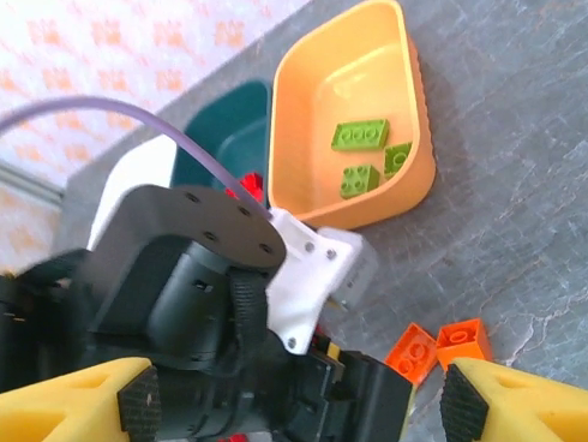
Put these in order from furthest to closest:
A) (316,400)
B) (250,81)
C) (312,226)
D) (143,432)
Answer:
1. (250,81)
2. (312,226)
3. (316,400)
4. (143,432)

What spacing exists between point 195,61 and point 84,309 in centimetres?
66.1

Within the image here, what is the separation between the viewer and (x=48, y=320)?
8.11 inches

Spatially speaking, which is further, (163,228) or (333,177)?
(333,177)

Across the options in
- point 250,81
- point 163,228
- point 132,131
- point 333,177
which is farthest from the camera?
point 132,131

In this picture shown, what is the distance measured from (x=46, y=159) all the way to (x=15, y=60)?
249 millimetres

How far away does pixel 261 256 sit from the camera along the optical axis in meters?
0.189

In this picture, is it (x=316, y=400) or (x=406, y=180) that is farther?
(x=406, y=180)

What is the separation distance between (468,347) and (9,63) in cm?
80.1

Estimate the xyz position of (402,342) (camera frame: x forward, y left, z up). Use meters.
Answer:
(0.380, -0.087, -0.098)

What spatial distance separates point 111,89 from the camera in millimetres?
808

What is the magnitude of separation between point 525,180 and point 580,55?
0.122m

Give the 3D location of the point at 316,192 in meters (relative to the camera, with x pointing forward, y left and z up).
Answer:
(0.513, -0.024, 0.031)

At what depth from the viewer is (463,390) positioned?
0.083 meters

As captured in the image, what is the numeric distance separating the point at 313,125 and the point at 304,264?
31.3 centimetres

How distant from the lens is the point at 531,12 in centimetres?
43.8

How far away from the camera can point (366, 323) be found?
420mm

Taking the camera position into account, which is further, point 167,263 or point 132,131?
point 132,131

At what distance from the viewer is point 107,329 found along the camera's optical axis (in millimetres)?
179

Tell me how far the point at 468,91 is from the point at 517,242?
164mm

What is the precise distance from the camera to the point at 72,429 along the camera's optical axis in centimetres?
6.5

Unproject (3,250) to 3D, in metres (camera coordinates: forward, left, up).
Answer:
(0.912, 0.566, -0.057)

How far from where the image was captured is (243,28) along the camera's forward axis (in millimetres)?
722
